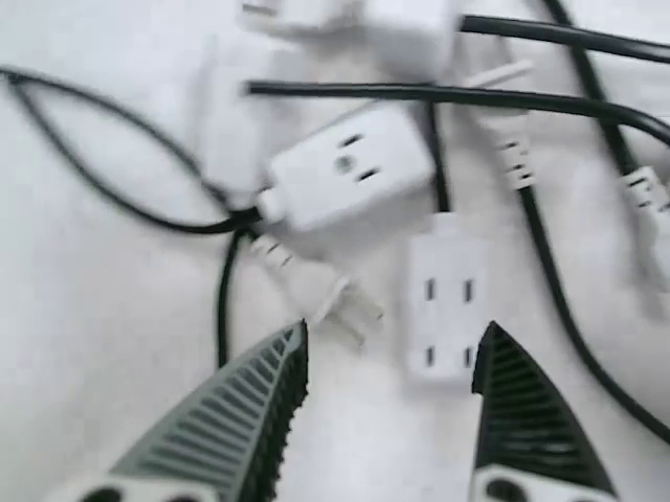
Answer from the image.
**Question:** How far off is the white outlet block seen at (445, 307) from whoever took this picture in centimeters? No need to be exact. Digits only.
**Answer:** 16

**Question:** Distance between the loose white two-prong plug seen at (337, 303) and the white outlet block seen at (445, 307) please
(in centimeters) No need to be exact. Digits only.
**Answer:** 4

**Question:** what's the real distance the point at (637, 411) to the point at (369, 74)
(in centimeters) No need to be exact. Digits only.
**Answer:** 14

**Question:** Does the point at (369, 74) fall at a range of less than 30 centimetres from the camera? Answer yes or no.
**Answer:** Yes

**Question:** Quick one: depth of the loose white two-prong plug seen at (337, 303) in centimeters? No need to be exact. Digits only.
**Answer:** 16

